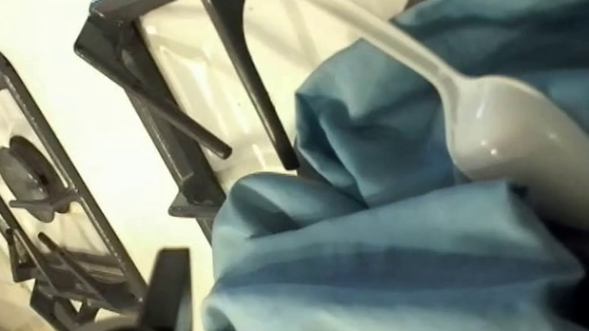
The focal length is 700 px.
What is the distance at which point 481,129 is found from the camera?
17.4cm

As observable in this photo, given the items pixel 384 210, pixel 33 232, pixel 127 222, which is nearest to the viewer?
pixel 384 210

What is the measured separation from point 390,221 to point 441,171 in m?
0.025

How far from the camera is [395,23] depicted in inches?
8.04

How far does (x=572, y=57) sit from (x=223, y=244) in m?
0.150

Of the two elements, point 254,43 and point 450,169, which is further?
point 254,43

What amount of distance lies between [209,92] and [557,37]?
0.222 meters

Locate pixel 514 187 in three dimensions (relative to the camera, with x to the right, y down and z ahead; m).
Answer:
(0.052, 0.005, 0.169)

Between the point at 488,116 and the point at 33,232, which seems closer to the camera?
the point at 488,116

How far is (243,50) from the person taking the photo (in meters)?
0.271

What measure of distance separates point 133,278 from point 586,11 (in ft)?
1.444

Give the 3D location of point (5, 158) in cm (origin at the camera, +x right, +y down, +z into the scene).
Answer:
(-26.1, -0.6, 61.5)

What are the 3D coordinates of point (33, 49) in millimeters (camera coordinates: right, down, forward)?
(-172, -76, 453)

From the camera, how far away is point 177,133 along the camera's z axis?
39.1 centimetres

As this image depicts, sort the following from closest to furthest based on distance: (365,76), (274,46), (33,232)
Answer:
1. (365,76)
2. (274,46)
3. (33,232)

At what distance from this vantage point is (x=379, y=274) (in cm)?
19.0

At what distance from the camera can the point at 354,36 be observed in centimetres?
30.2

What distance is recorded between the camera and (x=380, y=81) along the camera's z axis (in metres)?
0.226

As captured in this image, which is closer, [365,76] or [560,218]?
[560,218]

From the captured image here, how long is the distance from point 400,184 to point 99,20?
0.703 ft

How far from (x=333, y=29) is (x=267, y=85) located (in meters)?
0.057

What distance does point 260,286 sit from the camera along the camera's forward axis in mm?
214

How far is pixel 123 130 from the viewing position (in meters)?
0.435
